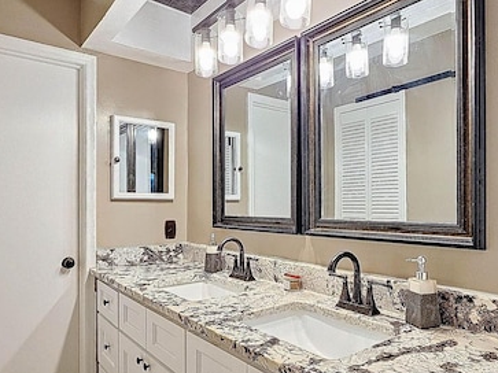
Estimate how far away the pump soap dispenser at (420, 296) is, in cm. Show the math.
Opposite edges: (417, 256), (426, 329)
Actual size ≈ 21.3 cm
Size in pixels = √((426 - 417)² + (329 - 256)²) = 74 px
Focal length ≈ 430 px
Depth = focal length · actual size / size in pixels = 430 · 21.3 / 74 = 123.8 cm
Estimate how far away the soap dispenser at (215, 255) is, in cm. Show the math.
Opposite edges: (213, 233), (211, 273)
Actual size ≈ 20.7 cm
Size in pixels = √((213 - 211)² + (273 - 233)²) = 40 px
Depth = focal length · actual size / size in pixels = 430 · 20.7 / 40 = 222.5 cm
